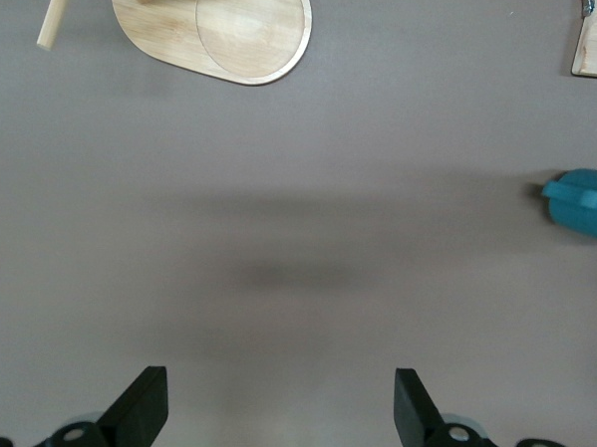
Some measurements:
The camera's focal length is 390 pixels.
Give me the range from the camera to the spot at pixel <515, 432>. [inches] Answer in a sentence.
The camera sees the spot at pixel <515, 432> at a depth of 23.1 inches.
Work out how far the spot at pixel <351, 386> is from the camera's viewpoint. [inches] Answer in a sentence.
The camera is separated from the spot at pixel <351, 386> by 22.2 inches.
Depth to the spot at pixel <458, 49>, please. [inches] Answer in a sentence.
As far as I can tell, the spot at pixel <458, 49> is 17.5 inches from the camera.
